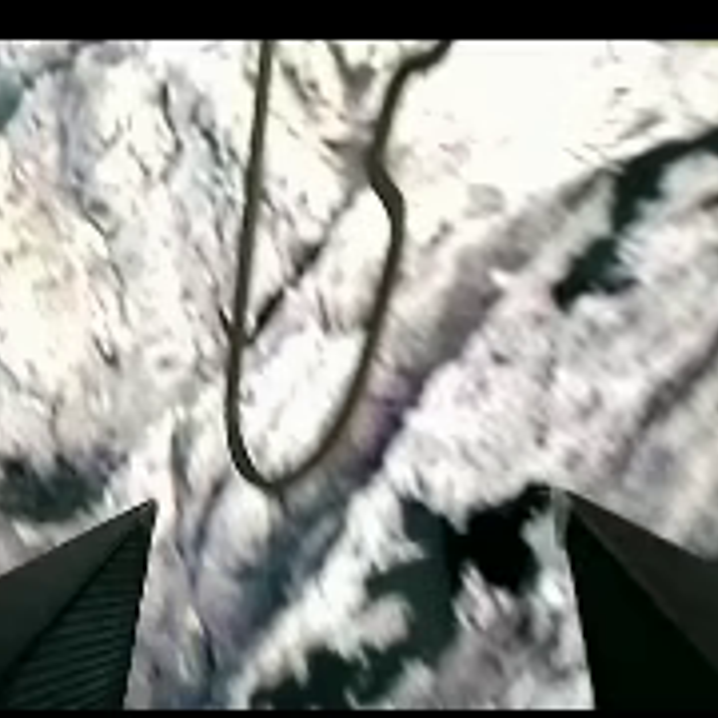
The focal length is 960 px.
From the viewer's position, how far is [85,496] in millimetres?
278

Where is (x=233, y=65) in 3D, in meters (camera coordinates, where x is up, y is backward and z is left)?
(0.083, -0.271, 0.035)

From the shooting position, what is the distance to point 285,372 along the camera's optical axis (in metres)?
0.271

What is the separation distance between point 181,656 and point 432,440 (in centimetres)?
9.8

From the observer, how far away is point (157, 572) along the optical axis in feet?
0.911

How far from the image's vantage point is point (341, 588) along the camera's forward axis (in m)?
0.272

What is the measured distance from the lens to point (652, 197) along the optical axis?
0.844 ft

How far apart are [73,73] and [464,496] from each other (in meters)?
0.165

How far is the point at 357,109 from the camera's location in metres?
0.268

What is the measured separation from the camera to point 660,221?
25.7 centimetres

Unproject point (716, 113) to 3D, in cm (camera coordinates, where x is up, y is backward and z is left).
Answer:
(6.4, -25.5, -9.3)

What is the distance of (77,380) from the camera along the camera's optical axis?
0.912 feet

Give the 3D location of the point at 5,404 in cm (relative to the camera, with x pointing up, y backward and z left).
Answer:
(-1.4, -28.0, 10.4)

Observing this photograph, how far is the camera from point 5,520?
28.1 cm

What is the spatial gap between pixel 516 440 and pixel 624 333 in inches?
1.60

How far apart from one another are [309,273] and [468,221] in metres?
0.046

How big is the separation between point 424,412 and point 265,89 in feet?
0.331

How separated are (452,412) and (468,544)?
0.037 m
